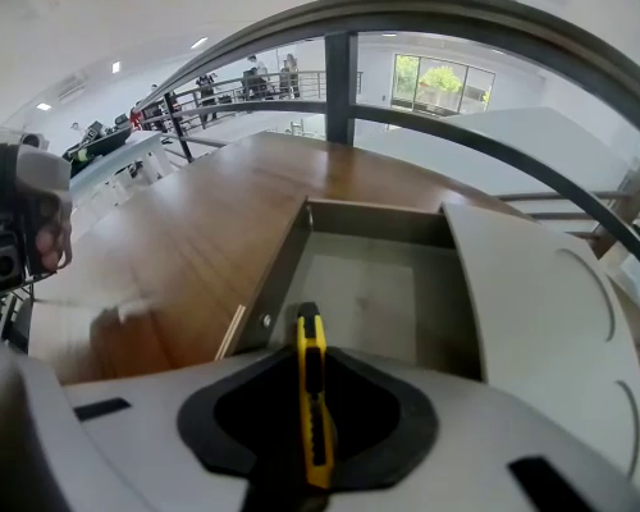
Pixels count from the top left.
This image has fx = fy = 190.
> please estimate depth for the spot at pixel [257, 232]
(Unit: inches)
Close to 8.0in.
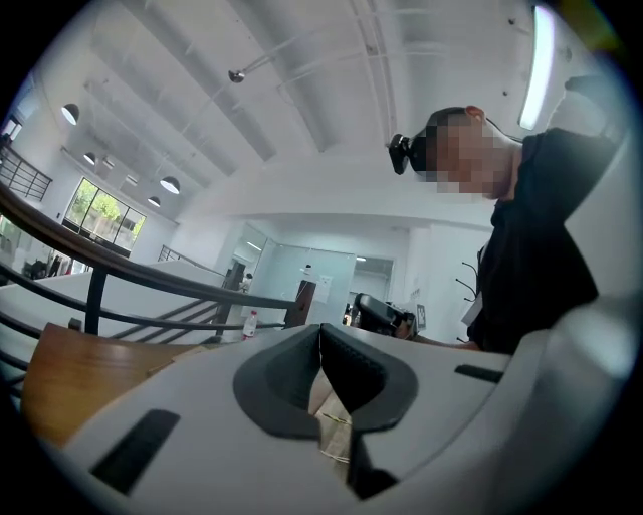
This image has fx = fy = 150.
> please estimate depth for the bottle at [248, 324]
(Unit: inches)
Close to 31.3in.
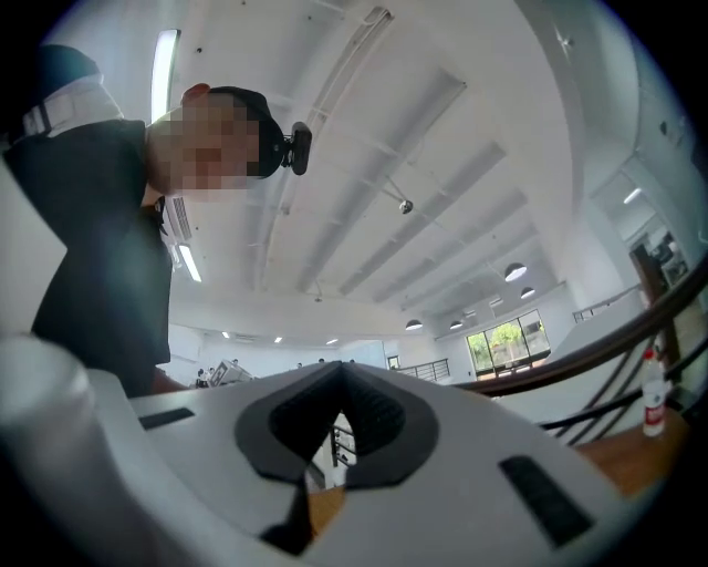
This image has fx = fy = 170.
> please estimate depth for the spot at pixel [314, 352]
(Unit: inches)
Close to 232.1in.
